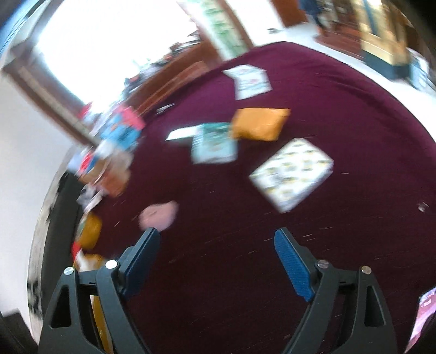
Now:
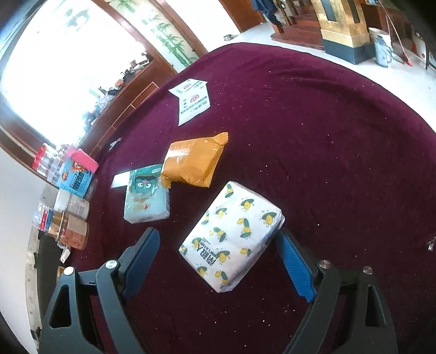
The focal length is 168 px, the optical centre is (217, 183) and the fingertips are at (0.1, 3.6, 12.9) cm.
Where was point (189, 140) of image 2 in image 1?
[258, 108]
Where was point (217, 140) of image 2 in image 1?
[281, 112]
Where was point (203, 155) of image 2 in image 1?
[271, 119]
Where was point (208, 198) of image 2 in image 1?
[273, 147]
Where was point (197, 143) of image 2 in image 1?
[266, 110]
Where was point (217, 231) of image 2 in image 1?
[287, 165]
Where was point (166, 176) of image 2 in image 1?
[235, 131]
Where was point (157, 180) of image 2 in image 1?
[225, 133]
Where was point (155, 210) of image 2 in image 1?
[224, 153]
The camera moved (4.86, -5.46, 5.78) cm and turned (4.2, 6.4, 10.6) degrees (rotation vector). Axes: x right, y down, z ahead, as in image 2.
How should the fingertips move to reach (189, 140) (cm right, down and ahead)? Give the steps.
Same point in image 1: (258, 108)
Lens distortion: too large to triangulate
Depth ≈ 18.6 cm
Right of the camera = (x - centre x) × depth / focal length = (189 - 217) × 18.6 / 168 = -3.1 cm
Down from the camera = (y - centre y) × depth / focal length = (140 - 183) × 18.6 / 168 = -4.8 cm
From the fingertips = (right, down, depth) - fingertips = (-3.1, -4.8, 18.6) - (0.1, 3.6, 12.9) = (-3.2, -8.4, 5.7) cm
Would the fingertips close on that exact spot? no
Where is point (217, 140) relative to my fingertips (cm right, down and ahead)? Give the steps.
Same point in image 1: (281, 112)
Lens distortion: too large to triangulate
Depth ≈ 17.6 cm
Right of the camera = (x - centre x) × depth / focal length = (217 - 217) × 17.6 / 168 = 0.0 cm
Down from the camera = (y - centre y) × depth / focal length = (140 - 183) × 17.6 / 168 = -4.5 cm
From the fingertips = (right, down, depth) - fingertips = (0.0, -4.5, 17.6) - (0.1, 3.6, 12.9) = (-0.1, -8.1, 4.7) cm
Would the fingertips close on that exact spot? no
